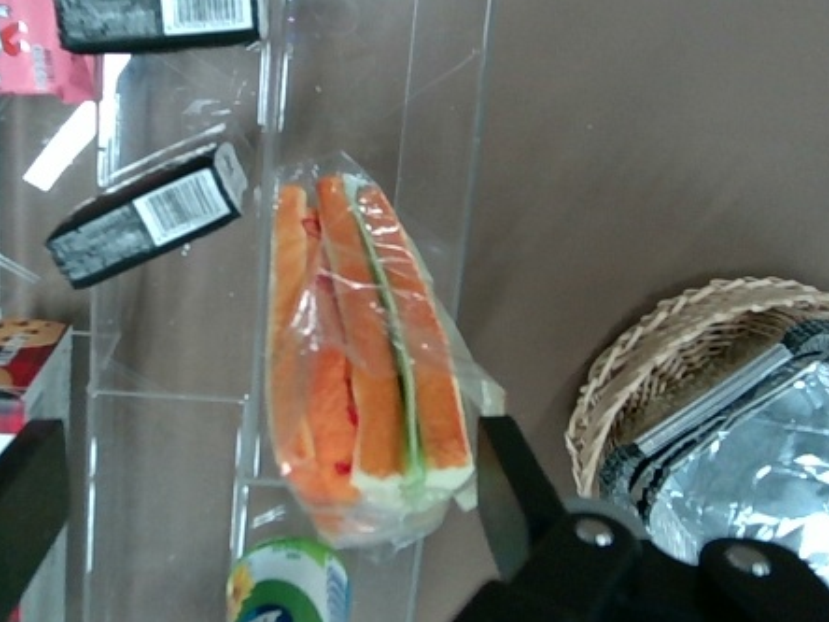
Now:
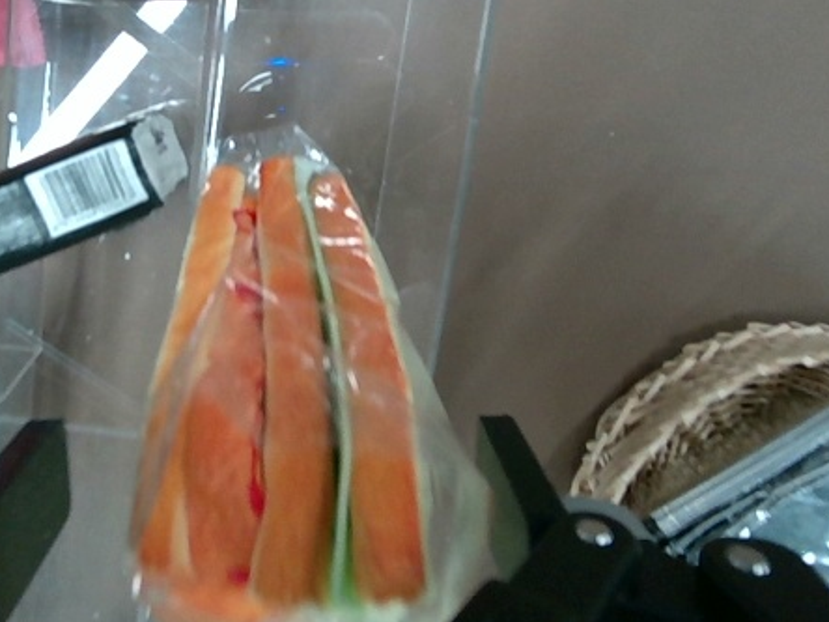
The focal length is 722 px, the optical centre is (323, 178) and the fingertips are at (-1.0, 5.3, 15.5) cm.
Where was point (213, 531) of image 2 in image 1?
[328, 437]
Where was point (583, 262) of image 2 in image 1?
[572, 234]
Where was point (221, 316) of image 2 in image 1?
[314, 299]
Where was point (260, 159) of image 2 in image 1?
[316, 178]
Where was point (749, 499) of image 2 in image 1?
[712, 422]
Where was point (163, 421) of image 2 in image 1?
[284, 370]
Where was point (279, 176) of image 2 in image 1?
[333, 192]
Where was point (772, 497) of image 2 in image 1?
[730, 419]
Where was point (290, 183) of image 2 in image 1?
[342, 197]
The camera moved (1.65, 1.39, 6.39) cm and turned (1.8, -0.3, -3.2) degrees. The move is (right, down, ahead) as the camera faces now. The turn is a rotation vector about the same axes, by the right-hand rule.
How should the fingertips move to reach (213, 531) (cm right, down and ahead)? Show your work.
In image 1: (328, 437)
Lens distortion: small
Without the rotation = (328, 437) rotated by (-1.8, 0.3, 3.2) degrees = (317, 463)
Disparity in x = 317 - 213 = 104 px
Pixels from centre = 317 - 323 = -6 px
Depth = (focal length * move right - pixels from centre * move ahead) / disparity = (722 * 1.65 - (-6) * 6.39) / 104 = (1191.3 - (-38.34)) / 104 = 1229.64 / 104 = 11.8 cm
Right of the camera = (x - centre x) * depth / focal length = (213 - 323) * 11.8 / 722 = -1.8 cm
Down from the camera = (y - centre y) * depth / focal length = (531 - 178) * 11.8 / 722 = 5.8 cm
From the fingertips = (right, down, depth) - fingertips = (-1.8, 5.8, 11.8) - (-1.0, 5.3, 15.5) = (-0.8, 0.5, -3.7) cm
Between the fingers? maybe
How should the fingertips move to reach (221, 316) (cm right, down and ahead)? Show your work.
In image 1: (314, 299)
Lens distortion: small
Without the rotation = (314, 299) rotated by (-1.8, 0.3, 3.2) degrees = (310, 322)
Disparity in x = 310 - 221 = 89 px
Pixels from centre = 310 - 323 = -13 px
Depth = (focal length * move right - pixels from centre * move ahead) / disparity = (722 * 1.65 - (-13) * 6.39) / 89 = (1191.3 - (-83.07)) / 89 = 1274.37 / 89 = 14.3 cm
Right of the camera = (x - centre x) * depth / focal length = (221 - 323) * 14.3 / 722 = -2.0 cm
Down from the camera = (y - centre y) * depth / focal length = (316 - 178) * 14.3 / 722 = 2.7 cm
From the fingertips = (right, down, depth) - fingertips = (-2.0, 2.7, 14.3) - (-1.0, 5.3, 15.5) = (-1.0, -2.6, -1.2) cm
Between the fingers? no
